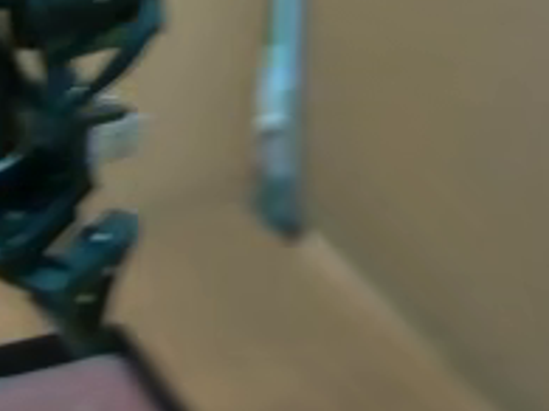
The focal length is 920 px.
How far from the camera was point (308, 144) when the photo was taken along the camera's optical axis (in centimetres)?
91.3

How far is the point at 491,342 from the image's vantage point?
753mm

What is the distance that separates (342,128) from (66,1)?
541 mm

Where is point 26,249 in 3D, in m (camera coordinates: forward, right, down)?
(0.385, -0.107, 0.019)

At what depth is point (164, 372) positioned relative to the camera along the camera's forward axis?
0.76m

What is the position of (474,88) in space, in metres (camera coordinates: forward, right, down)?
(0.708, 0.146, -0.089)

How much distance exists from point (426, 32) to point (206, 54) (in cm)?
22.6

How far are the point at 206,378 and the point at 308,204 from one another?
0.24 meters

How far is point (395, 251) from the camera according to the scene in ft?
2.73

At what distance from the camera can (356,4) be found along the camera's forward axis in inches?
31.54

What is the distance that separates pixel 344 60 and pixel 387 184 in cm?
11.7

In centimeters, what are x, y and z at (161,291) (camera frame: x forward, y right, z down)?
(86.1, -10.8, 7.9)

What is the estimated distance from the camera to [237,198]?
3.199ft

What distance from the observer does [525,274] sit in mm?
708

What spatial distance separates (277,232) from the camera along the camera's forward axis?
98.8 centimetres

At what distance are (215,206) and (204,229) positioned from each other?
51 millimetres

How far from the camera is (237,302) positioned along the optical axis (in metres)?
0.86

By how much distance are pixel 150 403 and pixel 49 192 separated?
1.177ft
